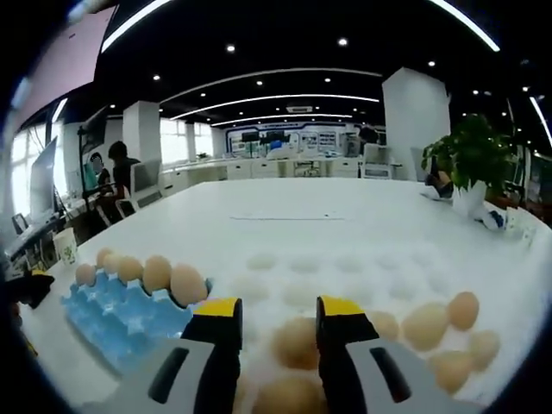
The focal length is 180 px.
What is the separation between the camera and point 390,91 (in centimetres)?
254.8

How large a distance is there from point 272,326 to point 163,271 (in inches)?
5.13

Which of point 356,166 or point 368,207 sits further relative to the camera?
point 356,166

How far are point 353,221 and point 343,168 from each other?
2349mm

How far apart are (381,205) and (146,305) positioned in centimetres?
58.5

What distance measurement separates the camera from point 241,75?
124.76 inches

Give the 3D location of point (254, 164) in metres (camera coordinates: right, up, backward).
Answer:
(-0.358, 0.741, -2.631)

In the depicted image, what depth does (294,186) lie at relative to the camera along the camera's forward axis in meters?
0.760

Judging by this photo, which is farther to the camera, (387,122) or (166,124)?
(166,124)

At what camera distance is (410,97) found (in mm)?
2005

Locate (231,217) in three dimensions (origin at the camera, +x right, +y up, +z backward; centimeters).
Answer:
(-12.2, -1.0, -46.0)

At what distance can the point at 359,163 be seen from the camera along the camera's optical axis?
2.466 metres

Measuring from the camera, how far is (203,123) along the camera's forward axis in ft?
17.572

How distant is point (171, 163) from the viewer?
16.211 ft

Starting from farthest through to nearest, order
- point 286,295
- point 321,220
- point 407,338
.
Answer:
point 321,220 → point 286,295 → point 407,338

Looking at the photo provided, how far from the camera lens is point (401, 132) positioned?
257.7 cm

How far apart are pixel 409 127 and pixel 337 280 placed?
3.459 meters

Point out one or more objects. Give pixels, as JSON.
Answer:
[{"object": "egg", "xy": [295, 341]}]
